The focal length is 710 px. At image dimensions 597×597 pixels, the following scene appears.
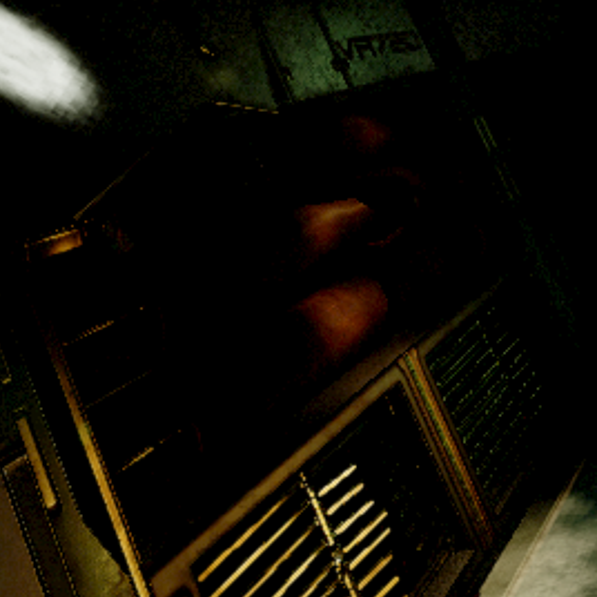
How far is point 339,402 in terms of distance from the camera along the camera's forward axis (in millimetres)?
2876

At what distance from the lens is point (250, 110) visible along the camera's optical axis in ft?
9.31

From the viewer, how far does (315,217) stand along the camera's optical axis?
9.88 ft

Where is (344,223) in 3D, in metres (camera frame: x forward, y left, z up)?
(3.11, -0.18, 0.34)

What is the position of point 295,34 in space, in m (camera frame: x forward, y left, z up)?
(3.26, 0.01, 1.26)

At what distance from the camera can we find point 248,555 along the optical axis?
2.53m

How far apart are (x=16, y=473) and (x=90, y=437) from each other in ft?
0.99

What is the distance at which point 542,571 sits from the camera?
125 inches

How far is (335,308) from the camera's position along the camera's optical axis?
3.04 m

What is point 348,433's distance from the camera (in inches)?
121

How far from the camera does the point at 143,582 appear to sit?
2.03 metres

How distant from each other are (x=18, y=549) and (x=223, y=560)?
80 cm

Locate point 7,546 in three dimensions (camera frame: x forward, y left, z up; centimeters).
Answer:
(166, 66, -54)

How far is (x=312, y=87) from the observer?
3249 mm
